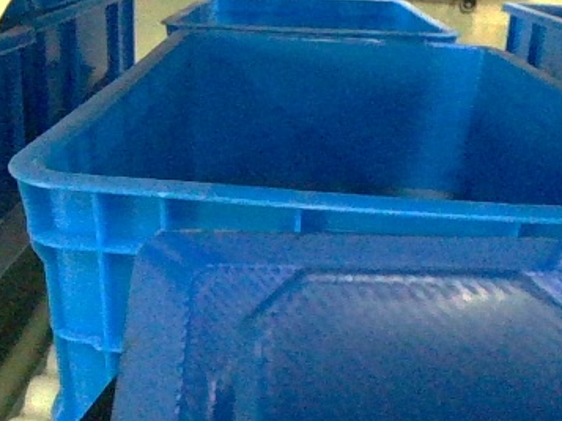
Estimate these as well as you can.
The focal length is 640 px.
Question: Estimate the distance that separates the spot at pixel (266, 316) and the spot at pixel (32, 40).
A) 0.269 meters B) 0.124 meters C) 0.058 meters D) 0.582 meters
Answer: D)

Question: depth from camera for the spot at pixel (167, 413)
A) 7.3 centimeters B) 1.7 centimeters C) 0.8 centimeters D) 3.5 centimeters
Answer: A)

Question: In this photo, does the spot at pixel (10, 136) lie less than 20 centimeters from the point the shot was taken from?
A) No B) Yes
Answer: A)

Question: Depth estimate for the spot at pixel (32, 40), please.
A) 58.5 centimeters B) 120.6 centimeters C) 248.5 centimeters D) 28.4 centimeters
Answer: A)

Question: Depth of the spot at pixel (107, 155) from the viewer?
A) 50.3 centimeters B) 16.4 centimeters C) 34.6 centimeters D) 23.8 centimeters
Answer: C)

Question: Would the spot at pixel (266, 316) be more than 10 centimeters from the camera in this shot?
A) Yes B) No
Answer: B)

